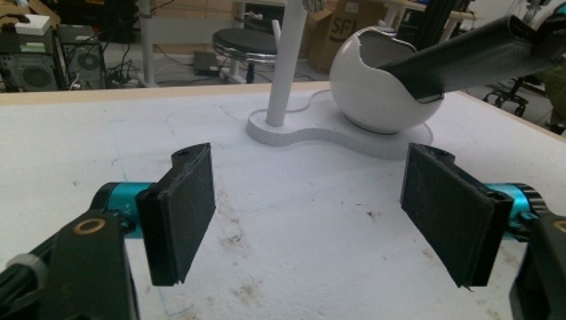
- Give the pixel coordinates of any case.
= 469,56
